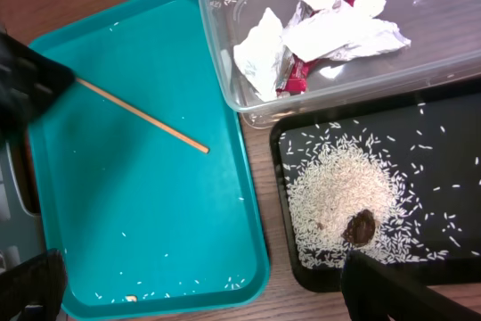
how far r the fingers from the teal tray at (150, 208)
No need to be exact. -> about 30 centimeters
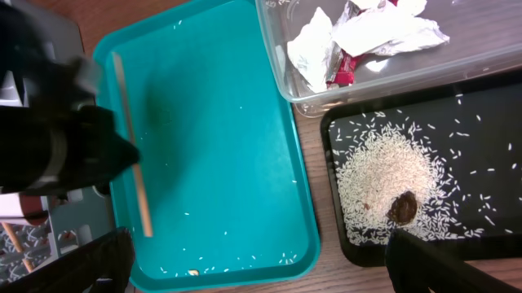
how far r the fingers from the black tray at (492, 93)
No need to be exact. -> about 35 centimeters
